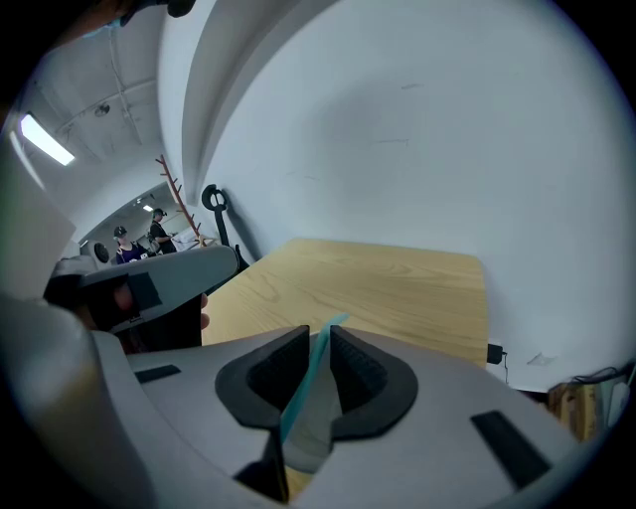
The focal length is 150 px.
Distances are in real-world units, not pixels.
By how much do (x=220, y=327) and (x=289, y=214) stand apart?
441 mm

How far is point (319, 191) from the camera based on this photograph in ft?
1.357

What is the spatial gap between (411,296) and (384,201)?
0.209m

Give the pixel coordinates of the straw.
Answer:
(309, 376)

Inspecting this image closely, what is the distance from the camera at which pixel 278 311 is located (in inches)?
11.08

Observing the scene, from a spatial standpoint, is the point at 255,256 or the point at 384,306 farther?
the point at 255,256

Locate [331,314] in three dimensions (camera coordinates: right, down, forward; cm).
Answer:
(2.0, 10.5, 24.2)

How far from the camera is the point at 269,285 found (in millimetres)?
367

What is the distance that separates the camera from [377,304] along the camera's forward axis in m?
0.231

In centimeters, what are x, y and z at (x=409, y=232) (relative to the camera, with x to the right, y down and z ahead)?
(20.5, -4.6, 30.8)

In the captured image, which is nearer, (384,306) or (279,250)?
(384,306)

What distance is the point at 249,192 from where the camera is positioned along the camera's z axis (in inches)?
26.74

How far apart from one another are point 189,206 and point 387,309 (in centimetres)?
354.8

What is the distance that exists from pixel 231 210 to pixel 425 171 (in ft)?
3.900

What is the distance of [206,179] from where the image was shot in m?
1.089

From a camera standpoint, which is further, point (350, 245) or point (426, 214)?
point (350, 245)

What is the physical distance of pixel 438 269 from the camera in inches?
9.48

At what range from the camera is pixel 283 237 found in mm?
702
